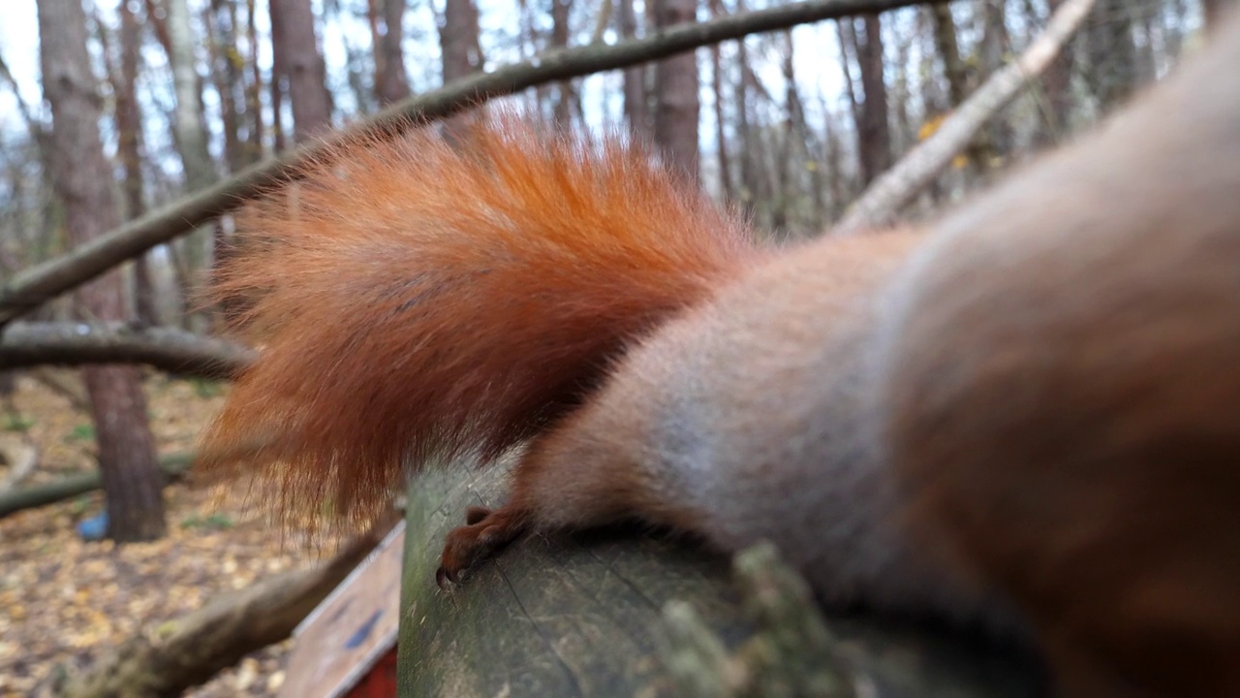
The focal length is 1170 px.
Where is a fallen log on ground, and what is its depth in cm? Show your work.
Location: (217, 631)
Endpoints: (58, 696), (395, 520)
Size in the image = sqrt((395 - 58)**2 + (696 - 520)**2) = 380 px
Real size ~ 65.0 cm
Depth = focal length * real size / size in the image = 1170 * 65.0 / 380 = 200.1 cm
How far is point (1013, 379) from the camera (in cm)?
63.3
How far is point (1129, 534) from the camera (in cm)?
62.0
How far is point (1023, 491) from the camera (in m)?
0.64
